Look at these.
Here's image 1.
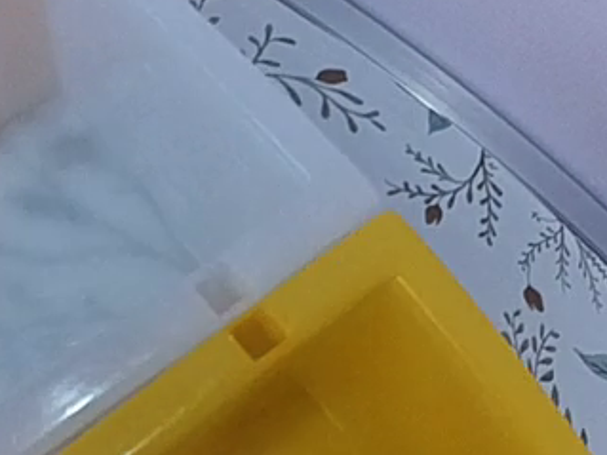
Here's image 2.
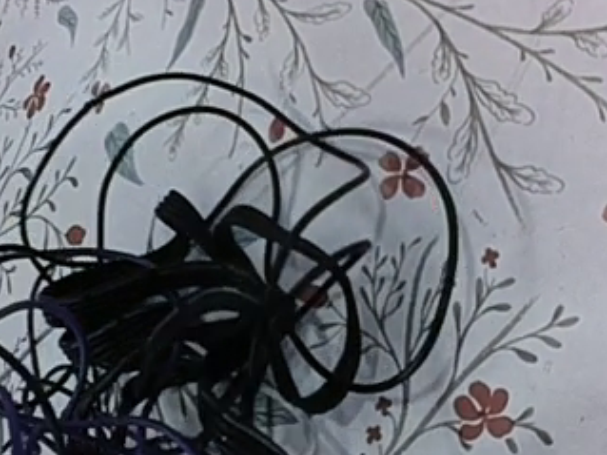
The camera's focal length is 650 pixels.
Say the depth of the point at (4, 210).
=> 24.6 cm.
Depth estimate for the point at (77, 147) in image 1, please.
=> 19.4 cm.
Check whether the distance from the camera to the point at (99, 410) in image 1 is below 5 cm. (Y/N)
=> N.
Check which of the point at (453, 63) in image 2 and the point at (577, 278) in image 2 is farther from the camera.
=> The point at (453, 63) in image 2.
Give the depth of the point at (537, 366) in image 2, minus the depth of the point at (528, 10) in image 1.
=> -9.8 cm.
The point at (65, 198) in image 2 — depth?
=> 22.2 cm.
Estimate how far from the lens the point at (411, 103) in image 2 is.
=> 15.6 cm.
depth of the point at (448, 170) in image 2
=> 14.5 cm.
